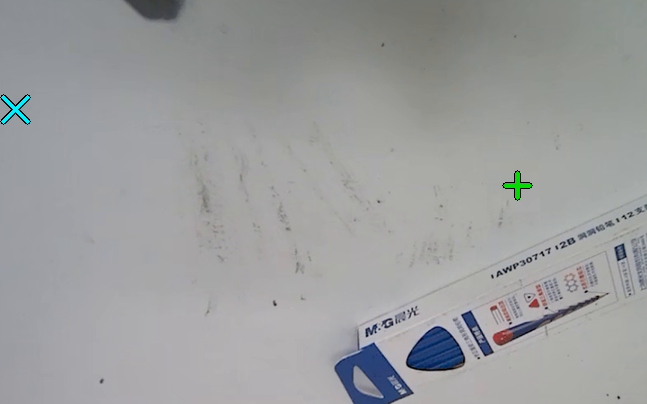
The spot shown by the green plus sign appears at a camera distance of 226 millimeters.
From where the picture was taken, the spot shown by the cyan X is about 210 millimeters away.
